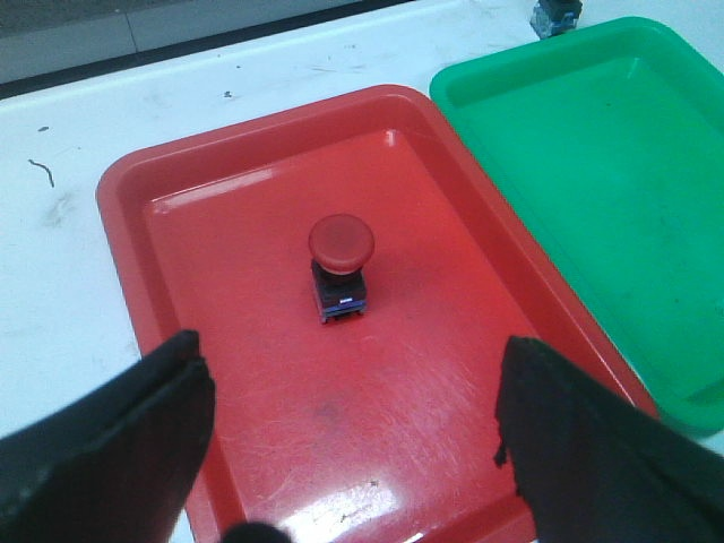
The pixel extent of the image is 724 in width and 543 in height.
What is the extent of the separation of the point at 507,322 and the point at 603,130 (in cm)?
21.9

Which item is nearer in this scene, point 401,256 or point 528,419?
point 528,419

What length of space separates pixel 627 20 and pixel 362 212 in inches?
13.02

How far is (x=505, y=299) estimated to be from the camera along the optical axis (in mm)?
385

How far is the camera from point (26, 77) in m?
0.468

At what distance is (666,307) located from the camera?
393 millimetres

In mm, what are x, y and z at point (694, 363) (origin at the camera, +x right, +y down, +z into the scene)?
(219, 78, 370)

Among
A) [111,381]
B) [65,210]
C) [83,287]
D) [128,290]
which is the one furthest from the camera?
[65,210]

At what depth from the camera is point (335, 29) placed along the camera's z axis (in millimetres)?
540

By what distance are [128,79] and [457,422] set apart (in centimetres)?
39.0

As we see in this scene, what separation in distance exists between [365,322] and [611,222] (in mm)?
212

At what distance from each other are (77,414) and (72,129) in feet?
1.435

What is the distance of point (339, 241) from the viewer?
0.315 meters

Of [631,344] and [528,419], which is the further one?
[631,344]

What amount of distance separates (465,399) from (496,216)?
0.127 m

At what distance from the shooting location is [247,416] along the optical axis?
1.088ft

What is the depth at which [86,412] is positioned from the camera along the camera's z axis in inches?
2.99

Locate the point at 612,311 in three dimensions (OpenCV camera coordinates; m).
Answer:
(0.174, 0.045, 0.388)

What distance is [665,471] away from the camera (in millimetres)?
69

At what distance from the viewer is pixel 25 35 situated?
17.05 inches

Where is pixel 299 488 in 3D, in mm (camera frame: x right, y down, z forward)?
(-36, 135, 312)

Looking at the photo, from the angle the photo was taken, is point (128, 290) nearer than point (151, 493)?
No

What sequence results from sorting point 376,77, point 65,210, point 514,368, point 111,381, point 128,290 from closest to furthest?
1. point 111,381
2. point 514,368
3. point 128,290
4. point 65,210
5. point 376,77
